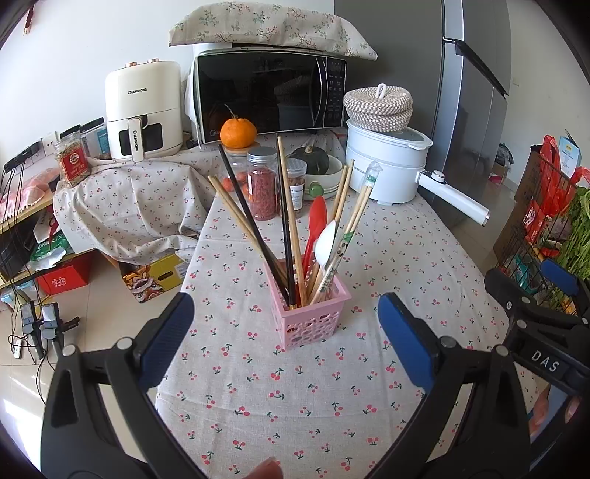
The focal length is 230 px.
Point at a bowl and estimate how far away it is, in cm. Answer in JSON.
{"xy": [332, 174], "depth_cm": 48.9}
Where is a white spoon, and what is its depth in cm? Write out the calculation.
Position in the image: (325, 241)
Opposite edges: (318, 263), (331, 221)
Size in pixels = sqrt((331 - 318)^2 + (263 - 221)^2) = 44 px
Physical size: about 4.6 cm
Depth = focal length * physical size / size in pixels = 230 * 4.6 / 44 = 24.0 cm
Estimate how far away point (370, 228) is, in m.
0.465
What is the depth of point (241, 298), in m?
0.330
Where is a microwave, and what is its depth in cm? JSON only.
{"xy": [269, 96], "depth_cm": 53.3}
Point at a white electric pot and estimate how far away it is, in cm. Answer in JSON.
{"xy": [391, 161], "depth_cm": 45.4}
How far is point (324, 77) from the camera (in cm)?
54.4
